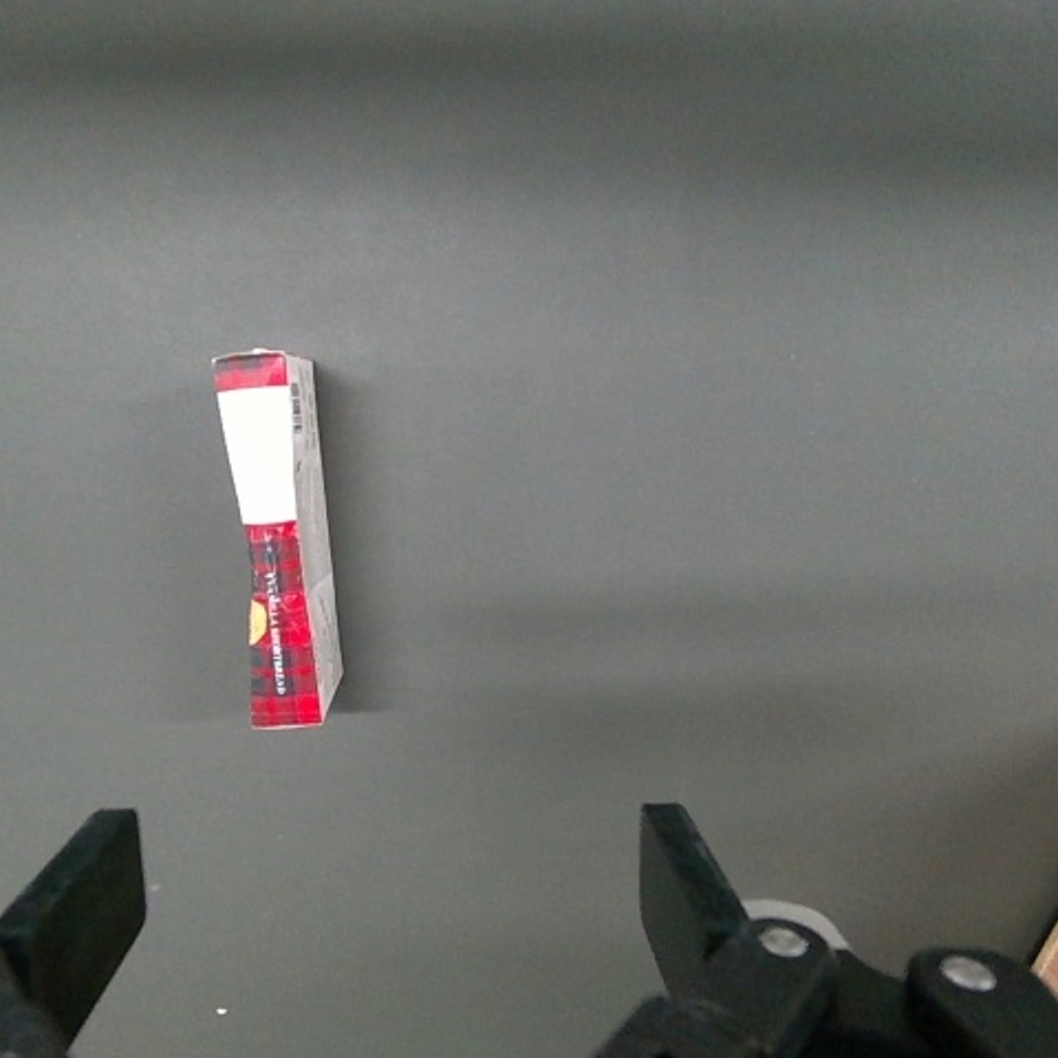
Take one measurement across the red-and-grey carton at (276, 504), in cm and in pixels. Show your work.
Actual size: about 21.4 cm
Endpoints: (261, 352), (299, 727)
Apparent size = sqrt((299 - 261)^2 + (727 - 352)^2) = 377 px
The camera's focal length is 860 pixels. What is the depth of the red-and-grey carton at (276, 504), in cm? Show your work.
Depth = focal length * actual size / apparent size = 860 * 21.4 / 377 = 48.8 cm
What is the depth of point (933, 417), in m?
0.518
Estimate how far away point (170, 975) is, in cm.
59.4
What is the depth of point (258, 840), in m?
0.571
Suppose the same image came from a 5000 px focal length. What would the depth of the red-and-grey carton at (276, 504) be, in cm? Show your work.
Depth = focal length * actual size / apparent size = 5000 * 21.4 / 377 = 283.8 cm
